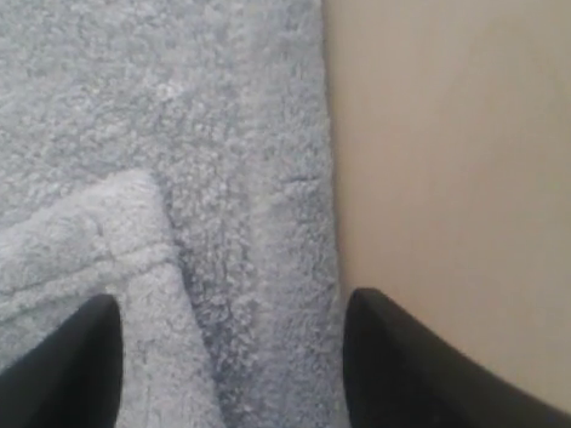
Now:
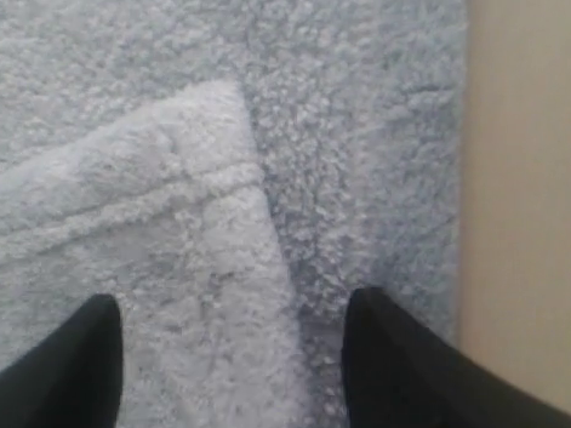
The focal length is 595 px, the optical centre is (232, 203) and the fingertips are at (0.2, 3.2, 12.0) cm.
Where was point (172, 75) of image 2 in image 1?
[98, 164]
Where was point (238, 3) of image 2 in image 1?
[145, 103]
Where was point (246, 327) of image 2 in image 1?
[167, 388]
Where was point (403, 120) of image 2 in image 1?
[282, 205]
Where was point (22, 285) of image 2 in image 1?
out of view
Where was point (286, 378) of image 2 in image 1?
out of view
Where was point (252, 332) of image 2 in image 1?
[172, 392]
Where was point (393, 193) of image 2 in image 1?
[282, 266]
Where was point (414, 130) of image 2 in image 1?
[291, 214]
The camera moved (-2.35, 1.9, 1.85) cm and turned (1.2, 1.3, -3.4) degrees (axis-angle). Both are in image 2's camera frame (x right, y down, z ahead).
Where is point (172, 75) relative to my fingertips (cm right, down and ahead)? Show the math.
Same point in image 1: (98, 164)
Lens distortion: small
Without the rotation = (98, 164) rotated by (-1.2, -1.3, 3.4) degrees = (86, 168)
Disparity in y = 168 - 75 = 93 px
Pixels from centre = 168 - 203 = -35 px
Depth = (focal length * move down - pixels from centre * move ahead) / disparity = (595 * 1.9 - (-35) * 1.85) / 93 = (1130.5 - (-64.75)) / 93 = 1195.25 / 93 = 12.9 cm
Right of the camera = (x - centre x) * depth / focal length = (172 - 232) * 12.9 / 595 = -1.3 cm
Down from the camera = (y - centre y) * depth / focal length = (75 - 203) * 12.9 / 595 = -2.8 cm
From the fingertips = (right, down, depth) - fingertips = (-1.3, -2.8, 12.9) - (0.2, 3.2, 12.0) = (-1.5, -6.0, 0.9) cm
Would closing now pinch that exact spot? no
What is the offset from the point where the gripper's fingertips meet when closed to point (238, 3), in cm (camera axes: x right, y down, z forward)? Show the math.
Same point in image 1: (145, 103)
Lens distortion: small
Without the rotation = (145, 103) rotated by (-1.2, -1.3, 3.4) degrees = (137, 110)
Disparity in y = 110 - 3 = 107 px
Pixels from centre = 110 - 203 = -93 px
Depth = (focal length * move down - pixels from centre * move ahead) / disparity = (595 * 1.9 - (-93) * 1.85) / 107 = (1130.5 - (-172.05)) / 107 = 1302.55 / 107 = 12.2 cm
Right of the camera = (x - centre x) * depth / focal length = (238 - 232) * 12.2 / 595 = 0.1 cm
Down from the camera = (y - centre y) * depth / focal length = (3 - 203) * 12.2 / 595 = -4.1 cm
From the fingertips = (right, down, depth) - fingertips = (0.1, -4.1, 12.2) - (0.2, 3.2, 12.0) = (-0.1, -7.3, 0.2) cm
Would closing now pinch that exact spot? no
